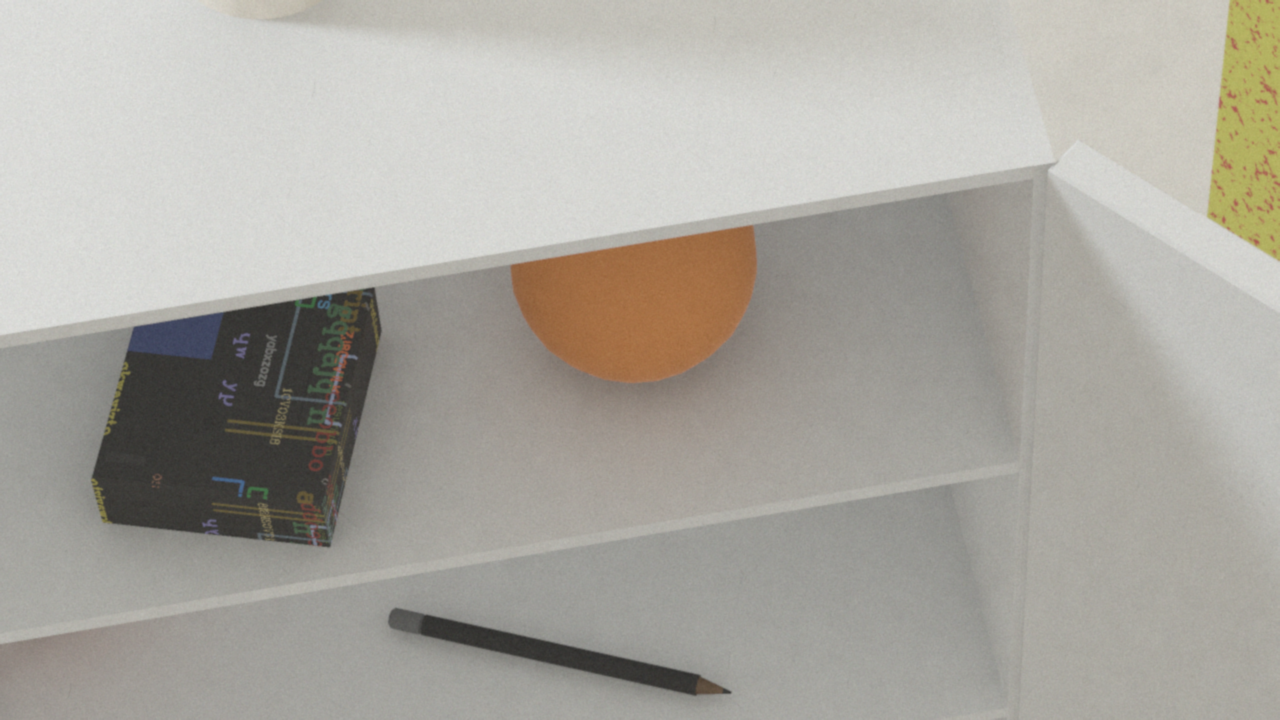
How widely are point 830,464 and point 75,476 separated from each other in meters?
0.231

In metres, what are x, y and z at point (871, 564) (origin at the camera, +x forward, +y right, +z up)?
(1.437, 0.078, -0.069)

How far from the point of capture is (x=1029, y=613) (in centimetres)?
134.9

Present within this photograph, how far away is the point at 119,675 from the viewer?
142.5 cm

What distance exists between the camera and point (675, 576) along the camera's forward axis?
143.7cm

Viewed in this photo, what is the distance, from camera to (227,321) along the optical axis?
1297mm

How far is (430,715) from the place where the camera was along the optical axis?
4.626 ft

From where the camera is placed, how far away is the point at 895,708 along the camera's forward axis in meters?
1.403

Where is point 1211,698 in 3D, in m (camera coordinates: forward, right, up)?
(1.304, 0.176, -0.104)

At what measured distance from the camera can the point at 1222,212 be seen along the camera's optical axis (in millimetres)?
2173

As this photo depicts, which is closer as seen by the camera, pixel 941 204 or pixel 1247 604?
pixel 1247 604

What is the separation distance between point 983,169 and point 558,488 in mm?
192

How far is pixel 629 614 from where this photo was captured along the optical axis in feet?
4.690

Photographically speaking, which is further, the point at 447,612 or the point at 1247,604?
the point at 447,612

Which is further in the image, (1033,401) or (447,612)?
(447,612)

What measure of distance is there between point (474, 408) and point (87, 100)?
176 mm

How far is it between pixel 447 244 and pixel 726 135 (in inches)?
3.32

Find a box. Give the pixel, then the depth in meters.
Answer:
[240,420], 1.275 meters
